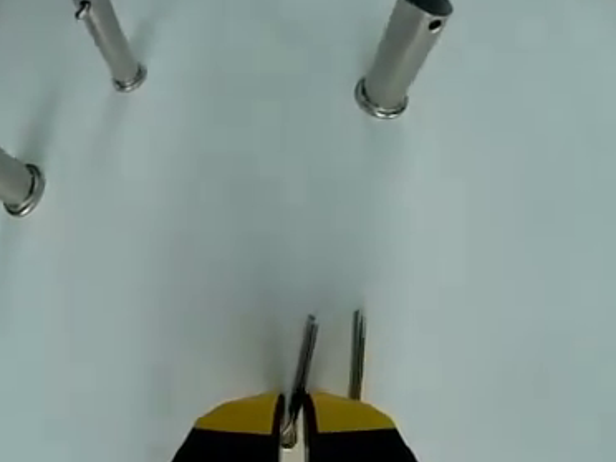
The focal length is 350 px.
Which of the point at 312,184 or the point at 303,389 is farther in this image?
the point at 312,184

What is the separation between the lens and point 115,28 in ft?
0.380

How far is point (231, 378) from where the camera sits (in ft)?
0.389

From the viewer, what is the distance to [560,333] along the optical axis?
0.136 meters

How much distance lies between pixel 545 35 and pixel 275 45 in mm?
223

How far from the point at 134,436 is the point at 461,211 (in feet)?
0.545

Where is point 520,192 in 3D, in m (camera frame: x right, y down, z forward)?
(0.108, -0.020, 0.154)

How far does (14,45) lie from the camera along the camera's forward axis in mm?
152

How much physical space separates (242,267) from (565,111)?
224mm

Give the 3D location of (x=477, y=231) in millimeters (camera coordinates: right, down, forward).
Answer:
(76, 0, 145)

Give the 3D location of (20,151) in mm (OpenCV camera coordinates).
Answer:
(-147, -43, 133)

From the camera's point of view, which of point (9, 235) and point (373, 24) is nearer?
point (9, 235)

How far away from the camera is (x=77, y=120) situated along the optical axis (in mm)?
140

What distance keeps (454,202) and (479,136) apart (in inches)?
1.70

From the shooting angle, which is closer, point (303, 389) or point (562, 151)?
point (303, 389)

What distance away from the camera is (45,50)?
0.151m

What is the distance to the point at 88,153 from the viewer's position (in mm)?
136

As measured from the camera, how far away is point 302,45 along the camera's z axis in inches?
6.41

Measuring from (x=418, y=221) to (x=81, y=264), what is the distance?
0.465 feet

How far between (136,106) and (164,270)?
81 mm

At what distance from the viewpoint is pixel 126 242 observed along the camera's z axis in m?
0.128
